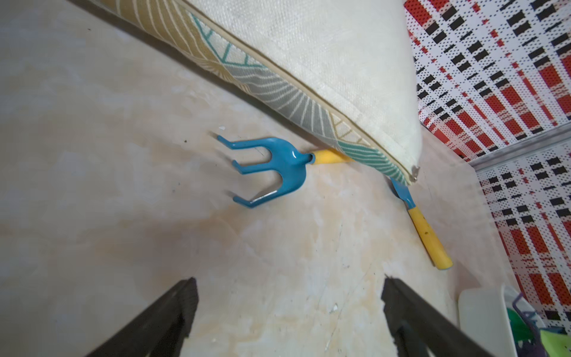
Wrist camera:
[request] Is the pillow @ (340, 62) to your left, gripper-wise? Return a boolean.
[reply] false
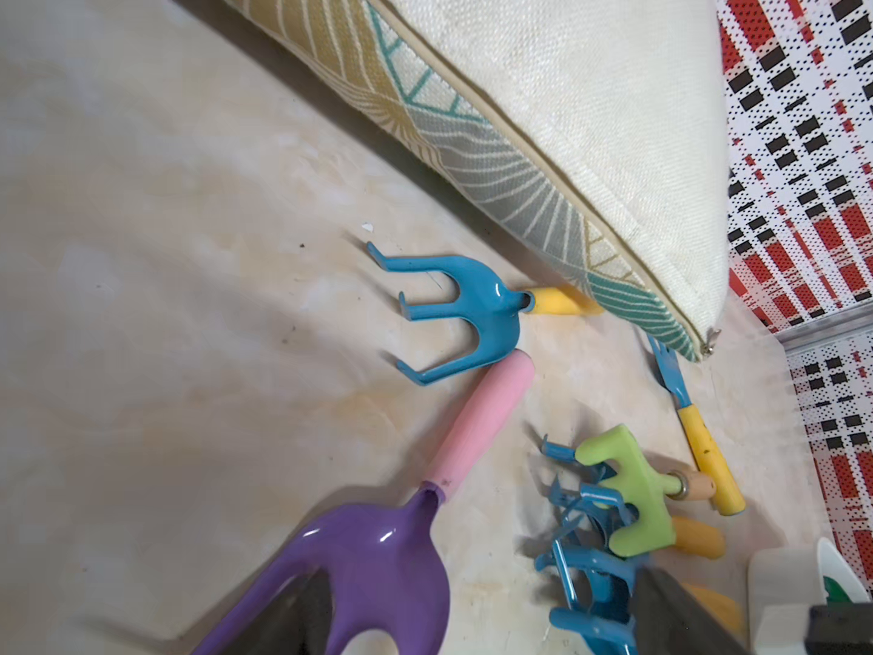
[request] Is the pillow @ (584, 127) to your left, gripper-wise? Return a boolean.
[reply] false
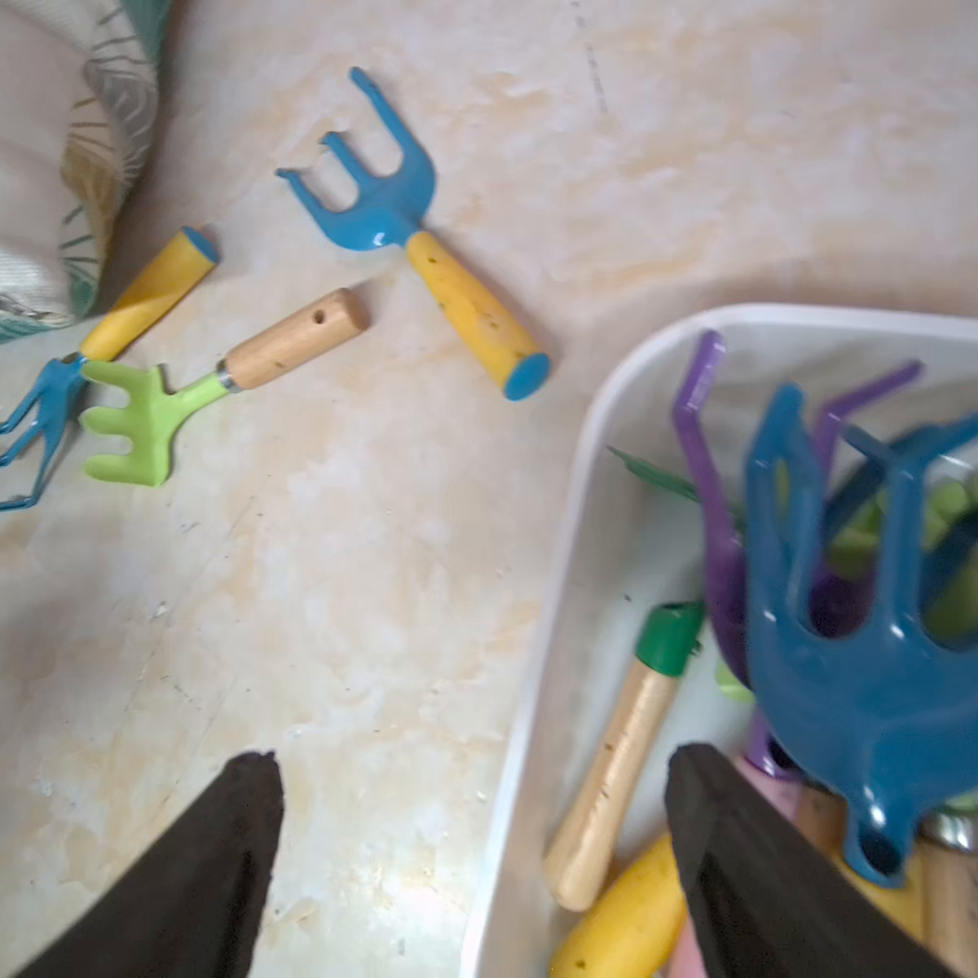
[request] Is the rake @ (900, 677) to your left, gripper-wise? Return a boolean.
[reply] false
